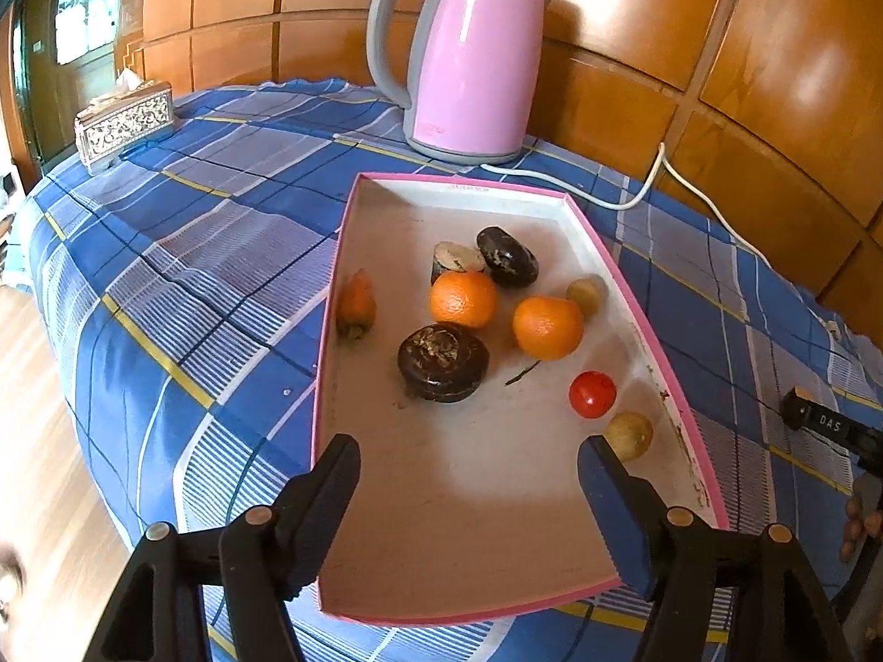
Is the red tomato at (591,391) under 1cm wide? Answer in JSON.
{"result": false}
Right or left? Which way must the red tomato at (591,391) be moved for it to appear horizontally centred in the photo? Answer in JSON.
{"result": "left"}
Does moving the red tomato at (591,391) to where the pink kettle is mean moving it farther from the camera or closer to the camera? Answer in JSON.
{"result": "farther"}
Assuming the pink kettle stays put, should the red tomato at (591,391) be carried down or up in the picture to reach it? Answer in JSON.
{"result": "up"}
